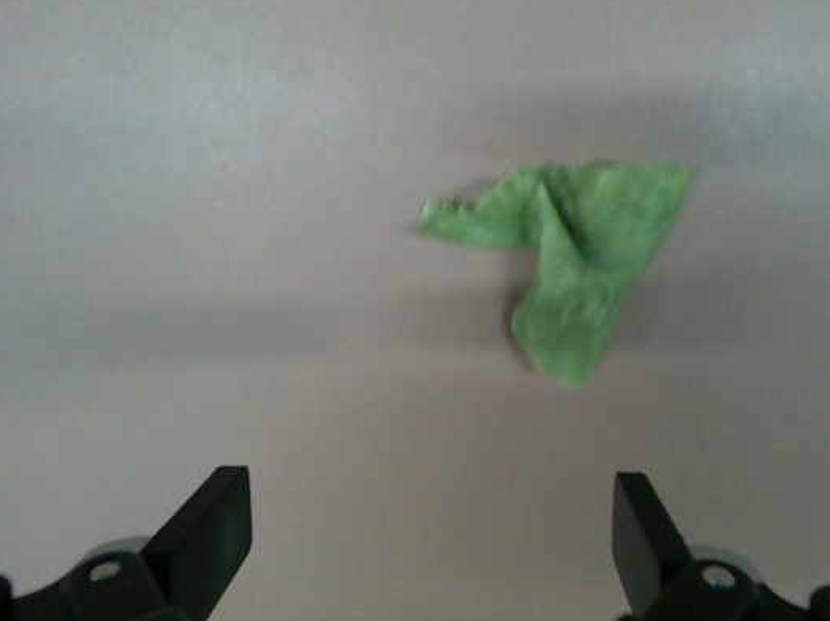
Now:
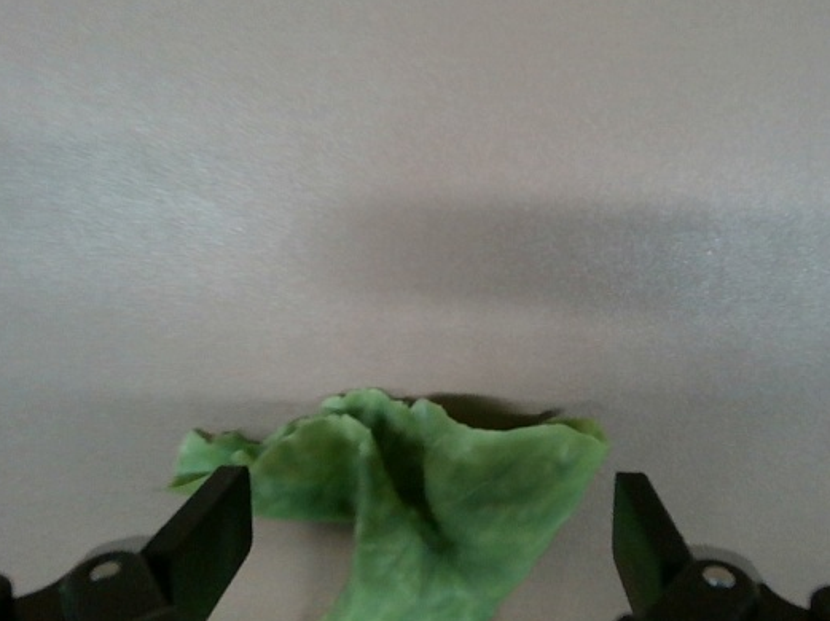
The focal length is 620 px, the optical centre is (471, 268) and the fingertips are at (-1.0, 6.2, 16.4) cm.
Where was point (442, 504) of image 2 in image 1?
[590, 222]
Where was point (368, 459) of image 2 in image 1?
[541, 201]
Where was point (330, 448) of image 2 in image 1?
[518, 197]
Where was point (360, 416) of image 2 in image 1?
[535, 177]
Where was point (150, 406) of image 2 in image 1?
[402, 185]
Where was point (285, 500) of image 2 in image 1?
[491, 236]
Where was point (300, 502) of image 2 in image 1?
[500, 235]
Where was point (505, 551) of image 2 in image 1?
[630, 250]
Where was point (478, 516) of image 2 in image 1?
[613, 228]
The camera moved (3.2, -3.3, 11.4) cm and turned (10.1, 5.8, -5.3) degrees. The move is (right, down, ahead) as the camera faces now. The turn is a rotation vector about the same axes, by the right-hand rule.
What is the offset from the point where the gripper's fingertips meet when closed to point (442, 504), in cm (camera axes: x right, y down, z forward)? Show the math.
In image 1: (590, 222)
Lens distortion: small
Corrected for the turn = (590, 222) rotated by (-10.1, -5.8, 5.3) degrees = (525, 340)
Shift in y = 340 - 504 = -164 px
Pixels from centre = 340 - 268 = 72 px
Depth = (focal length · move down - pixels from centre · move ahead) / shift = (620 · (-3.3) - 72 · 11.4) / (-164) = (-2046 - 820.8) / (-164) = -2866.8 / (-164) = 17.5 cm
Right of the camera = (x - centre x) · depth / focal length = (442 - 471) · 17.5 / 620 = -0.8 cm
Down from the camera = (y - centre y) · depth / focal length = (504 - 268) · 17.5 / 620 = 6.7 cm
From the fingertips = (right, down, depth) - fingertips = (-0.8, 6.7, 17.5) - (-1.0, 6.2, 16.4) = (0.2, 0.5, 1.1) cm
Between the fingers? maybe
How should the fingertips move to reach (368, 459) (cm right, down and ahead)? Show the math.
In image 1: (541, 201)
Lens distortion: small
Corrected for the turn = (541, 201) rotated by (-10.1, -5.8, 5.3) degrees = (479, 314)
Shift in y = 314 - 459 = -145 px
Pixels from centre = 314 - 268 = 46 px
Depth = (focal length · move down - pixels from centre · move ahead) / shift = (620 · (-3.3) - 46 · 11.4) / (-145) = (-2046 - 524.4) / (-145) = -2570.4 / (-145) = 17.7 cm
Right of the camera = (x - centre x) · depth / focal length = (368 - 471) · 17.7 / 620 = -2.9 cm
Down from the camera = (y - centre y) · depth / focal length = (459 - 268) · 17.7 / 620 = 5.5 cm
From the fingertips = (right, down, depth) - fingertips = (-2.9, 5.5, 17.7) - (-1.0, 6.2, 16.4) = (-1.9, -0.7, 1.3) cm
Between the fingers? maybe
